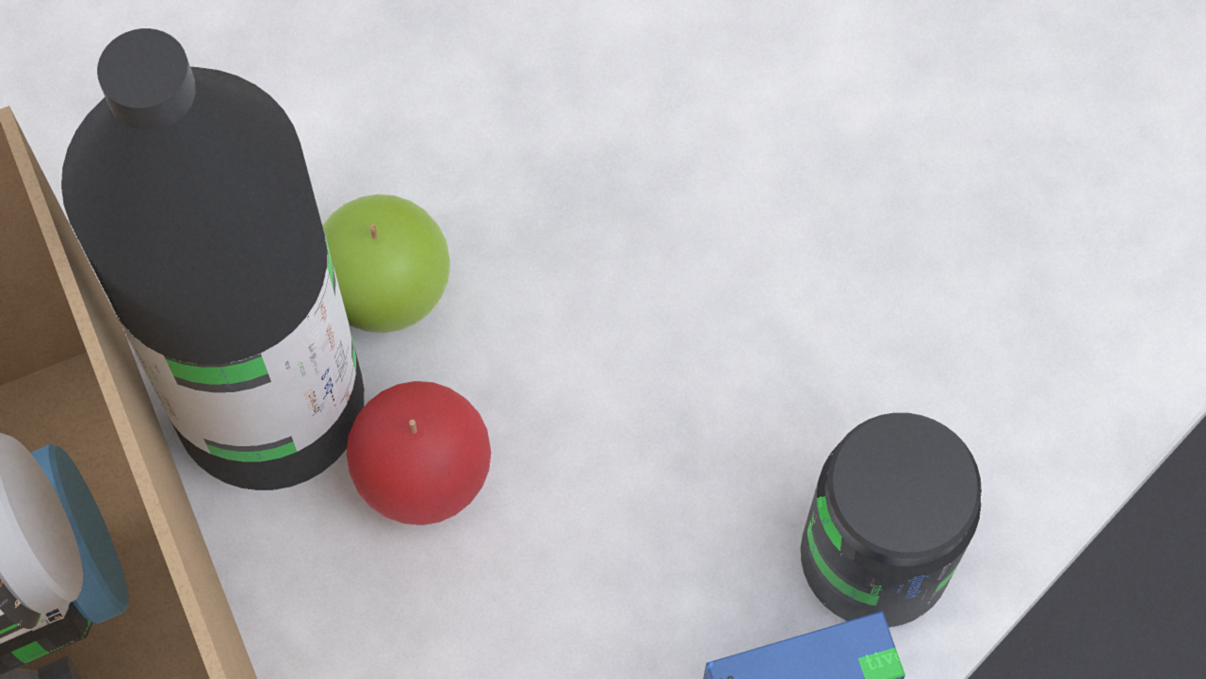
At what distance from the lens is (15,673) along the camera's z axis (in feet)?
3.079

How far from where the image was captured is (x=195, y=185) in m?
0.774

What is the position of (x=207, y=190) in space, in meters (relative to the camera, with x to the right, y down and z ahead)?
(-0.137, -0.052, 0.778)

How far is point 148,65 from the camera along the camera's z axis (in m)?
0.743

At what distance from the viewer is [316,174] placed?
3.524 ft

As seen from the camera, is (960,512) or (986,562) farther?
(986,562)

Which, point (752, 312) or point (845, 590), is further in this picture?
point (752, 312)

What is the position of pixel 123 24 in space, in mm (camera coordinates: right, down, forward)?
(-236, -155, 1105)

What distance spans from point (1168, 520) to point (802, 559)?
0.918 meters

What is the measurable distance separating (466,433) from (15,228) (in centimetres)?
20.8

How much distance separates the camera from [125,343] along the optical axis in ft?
3.312

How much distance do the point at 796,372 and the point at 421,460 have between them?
187mm

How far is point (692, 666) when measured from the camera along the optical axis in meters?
0.984

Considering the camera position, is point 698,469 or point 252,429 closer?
point 252,429

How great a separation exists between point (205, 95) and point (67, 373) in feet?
0.988

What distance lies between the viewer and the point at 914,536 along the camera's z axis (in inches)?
35.33

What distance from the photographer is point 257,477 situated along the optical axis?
3.272 feet
